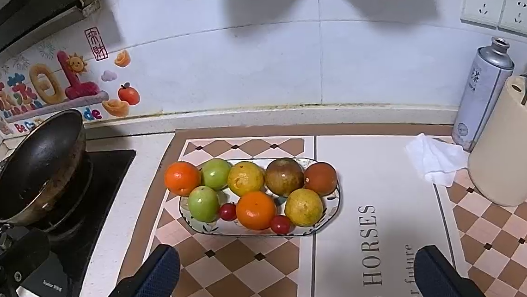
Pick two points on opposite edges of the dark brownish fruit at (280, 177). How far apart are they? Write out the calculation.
Physical size ≈ 6.2 cm
Edges: (266, 186), (300, 166)
Size in the image = √((300 - 266)² + (186 - 166)²) = 39 px
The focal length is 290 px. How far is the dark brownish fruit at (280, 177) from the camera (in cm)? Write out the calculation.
Depth = focal length × physical size / size in the image = 290 × 6.2 / 39 = 46.1 cm
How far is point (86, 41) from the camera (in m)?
0.449
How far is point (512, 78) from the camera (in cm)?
36.7
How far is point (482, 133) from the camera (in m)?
0.450
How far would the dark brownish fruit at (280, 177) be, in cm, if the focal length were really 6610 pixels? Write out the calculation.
Depth = focal length × physical size / size in the image = 6610 × 6.2 / 39 = 1050.8 cm
